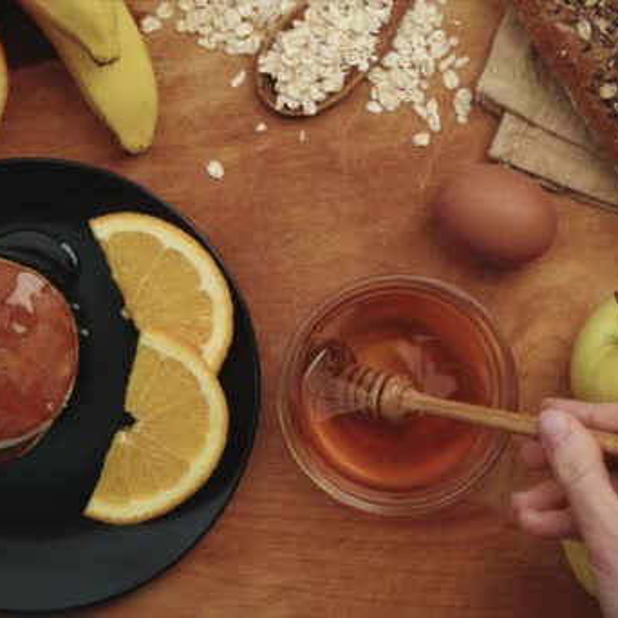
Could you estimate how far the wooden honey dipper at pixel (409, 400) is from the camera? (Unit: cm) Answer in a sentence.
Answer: Seen from the camera, the wooden honey dipper at pixel (409, 400) lies at a depth of 64.1 cm.
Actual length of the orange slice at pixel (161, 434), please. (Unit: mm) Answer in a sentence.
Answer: The physical length of the orange slice at pixel (161, 434) comes to roughly 82 mm.
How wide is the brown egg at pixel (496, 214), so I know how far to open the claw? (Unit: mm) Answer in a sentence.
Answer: Side to side, the width of the brown egg at pixel (496, 214) is about 40 mm.
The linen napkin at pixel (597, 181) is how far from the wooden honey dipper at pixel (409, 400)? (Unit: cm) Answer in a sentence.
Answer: The real-world distance between the wooden honey dipper at pixel (409, 400) and the linen napkin at pixel (597, 181) is approximately 14.7 cm.
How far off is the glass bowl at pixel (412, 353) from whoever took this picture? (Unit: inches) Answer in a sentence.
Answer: Relative to the camera, the glass bowl at pixel (412, 353) sits at a depth of 27.1 in.
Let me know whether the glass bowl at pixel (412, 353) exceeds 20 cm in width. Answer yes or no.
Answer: no
